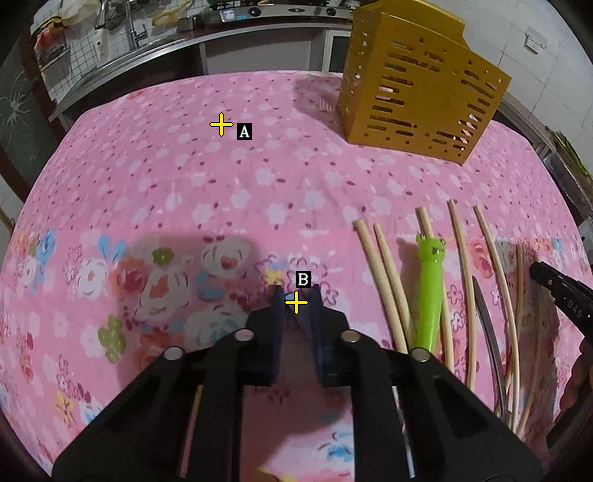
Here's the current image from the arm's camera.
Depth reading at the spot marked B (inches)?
5.0
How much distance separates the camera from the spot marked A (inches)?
8.0
